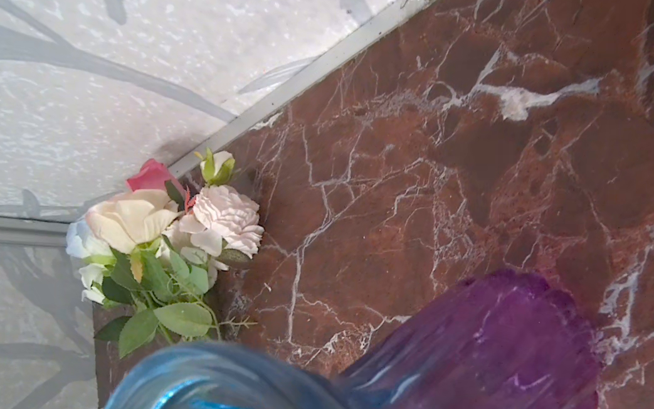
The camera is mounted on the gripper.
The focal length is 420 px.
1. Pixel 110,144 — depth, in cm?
58 cm
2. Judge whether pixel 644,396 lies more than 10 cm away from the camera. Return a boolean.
True
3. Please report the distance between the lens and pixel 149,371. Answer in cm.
11 cm
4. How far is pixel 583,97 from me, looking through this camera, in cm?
25 cm
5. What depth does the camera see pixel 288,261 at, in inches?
17 in
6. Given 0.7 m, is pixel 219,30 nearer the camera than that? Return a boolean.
True
